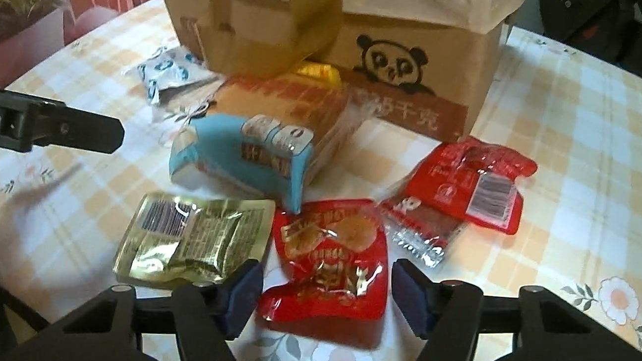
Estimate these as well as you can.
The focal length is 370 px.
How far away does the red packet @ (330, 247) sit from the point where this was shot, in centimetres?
It's roughly 17.1cm from the lens.

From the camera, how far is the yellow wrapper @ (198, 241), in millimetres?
It's roughly 185mm from the lens.

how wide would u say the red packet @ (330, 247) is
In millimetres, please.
Somewhere near 50mm.

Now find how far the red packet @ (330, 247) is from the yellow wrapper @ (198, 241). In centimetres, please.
It comes to 7.1cm.

